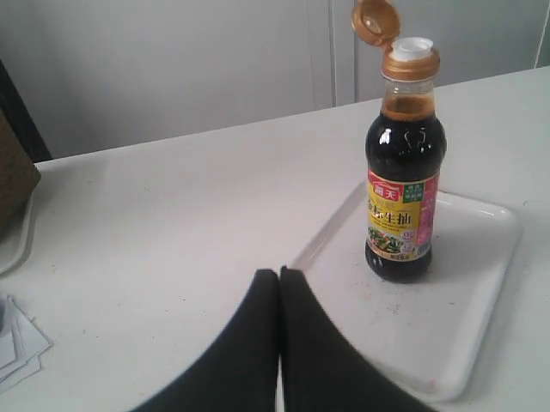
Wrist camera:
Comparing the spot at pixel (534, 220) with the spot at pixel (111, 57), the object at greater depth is the spot at pixel (111, 57).
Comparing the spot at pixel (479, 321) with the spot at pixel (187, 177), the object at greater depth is the spot at pixel (187, 177).
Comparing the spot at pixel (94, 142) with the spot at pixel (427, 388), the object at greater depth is the spot at pixel (94, 142).
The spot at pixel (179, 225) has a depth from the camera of fifty-six centimetres.
